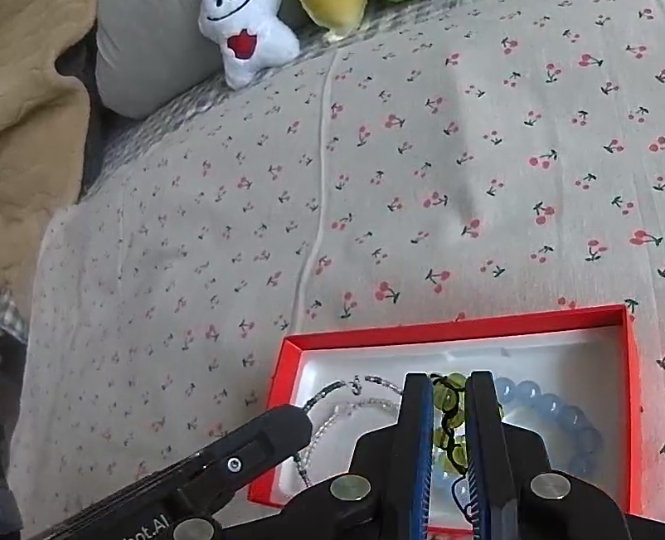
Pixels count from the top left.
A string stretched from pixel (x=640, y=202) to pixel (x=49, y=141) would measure 913 mm.
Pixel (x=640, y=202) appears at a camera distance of 255 mm.
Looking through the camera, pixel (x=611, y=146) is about 284 mm away.
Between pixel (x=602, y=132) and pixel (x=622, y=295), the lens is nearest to pixel (x=622, y=295).
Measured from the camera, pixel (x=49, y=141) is 808 mm away.
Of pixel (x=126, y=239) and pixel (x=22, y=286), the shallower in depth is pixel (x=126, y=239).
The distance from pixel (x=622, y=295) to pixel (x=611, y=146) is 115 mm.
